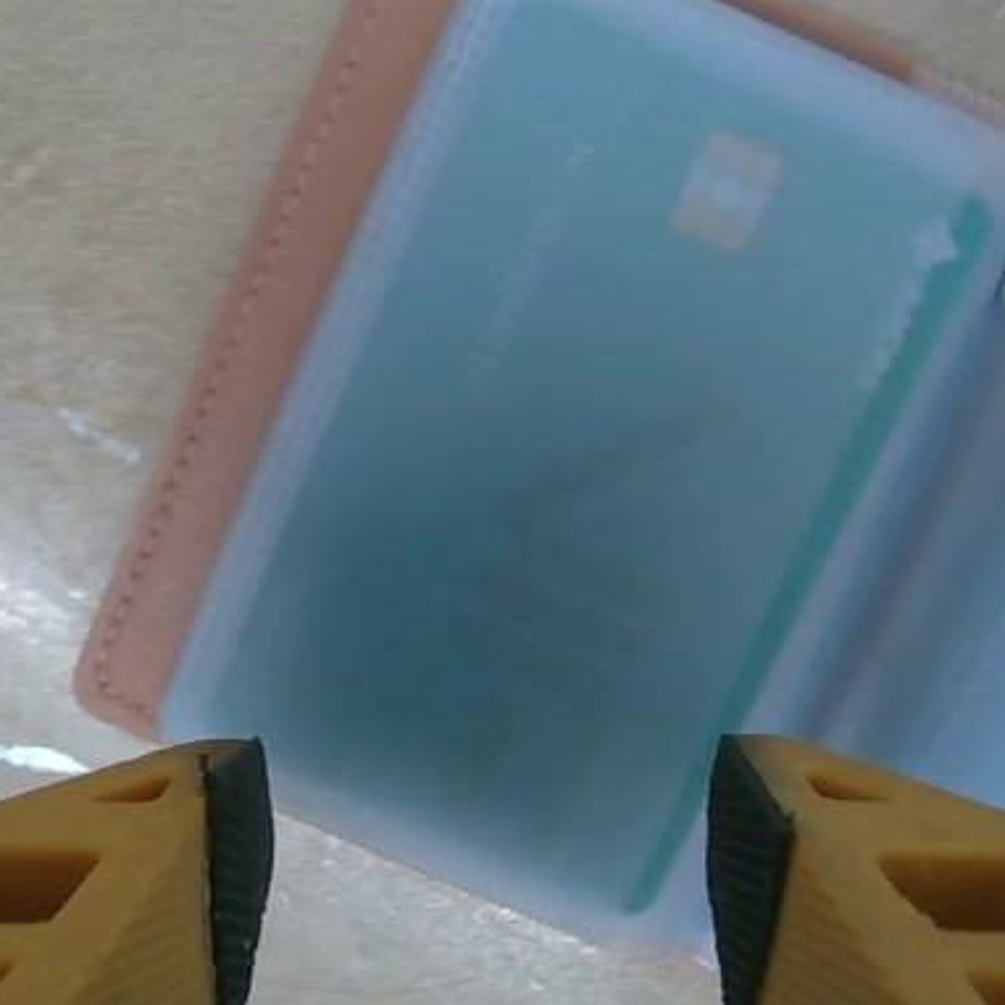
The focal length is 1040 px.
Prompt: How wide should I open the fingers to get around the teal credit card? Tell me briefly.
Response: About 0.065 m.

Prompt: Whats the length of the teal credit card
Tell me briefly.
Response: 0.100 m or so.

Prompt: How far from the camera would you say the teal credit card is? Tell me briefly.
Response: That's 0.111 m.

